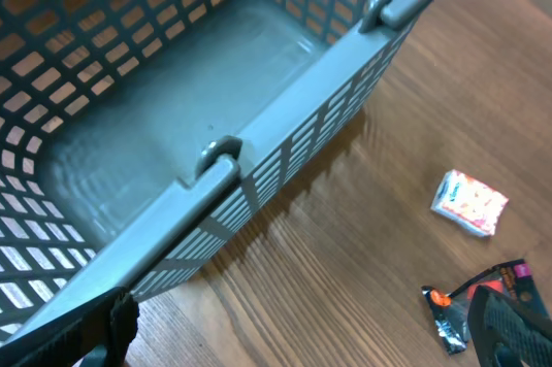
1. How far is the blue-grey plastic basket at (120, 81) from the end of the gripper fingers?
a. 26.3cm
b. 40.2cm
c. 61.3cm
b
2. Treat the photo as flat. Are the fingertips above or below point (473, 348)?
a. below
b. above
b
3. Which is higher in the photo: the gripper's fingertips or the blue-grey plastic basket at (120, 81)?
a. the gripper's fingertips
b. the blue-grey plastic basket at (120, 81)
b
